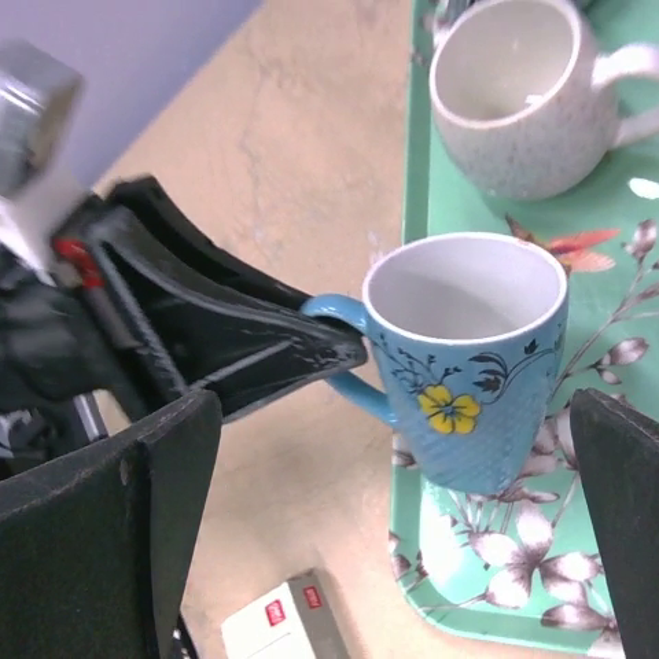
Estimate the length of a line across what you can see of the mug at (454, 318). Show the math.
Real size ≈ 9.6 cm
Endpoints: (403, 246), (536, 431)
Apparent size = √((536 − 403)² + (431 − 246)²) = 228 px
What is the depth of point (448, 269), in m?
0.267
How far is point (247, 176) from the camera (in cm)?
47.6
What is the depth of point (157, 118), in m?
0.545
